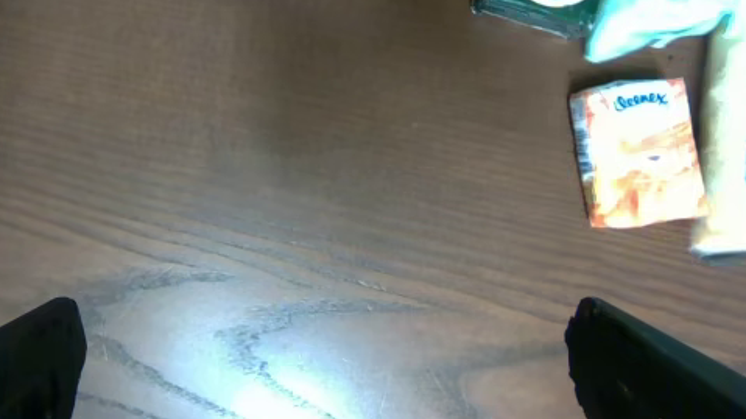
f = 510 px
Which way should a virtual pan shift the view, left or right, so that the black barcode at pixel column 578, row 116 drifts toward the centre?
Right
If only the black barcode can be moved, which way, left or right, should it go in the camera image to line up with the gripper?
Left
